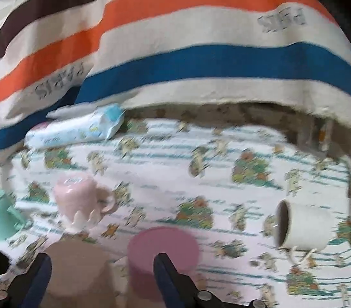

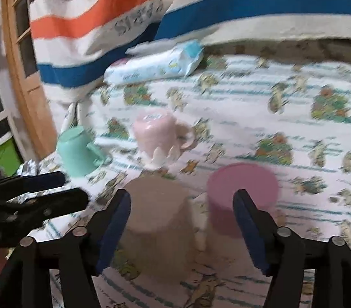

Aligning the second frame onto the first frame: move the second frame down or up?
down
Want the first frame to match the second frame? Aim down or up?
down
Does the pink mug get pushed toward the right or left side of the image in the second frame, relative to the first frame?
right
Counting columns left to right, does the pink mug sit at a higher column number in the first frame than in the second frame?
no
